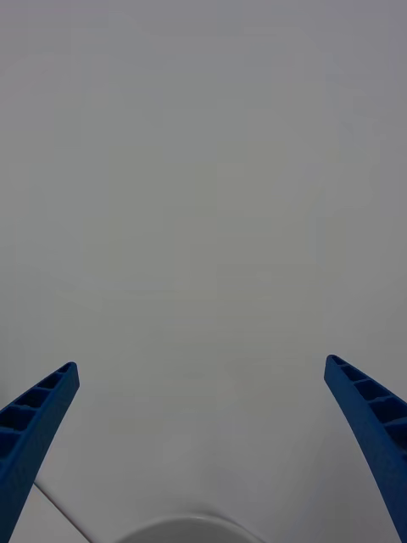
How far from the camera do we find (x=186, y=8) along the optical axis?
44.5cm

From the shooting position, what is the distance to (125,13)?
0.470m

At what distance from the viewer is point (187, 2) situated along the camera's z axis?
446 millimetres

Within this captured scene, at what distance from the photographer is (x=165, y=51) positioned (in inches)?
17.40
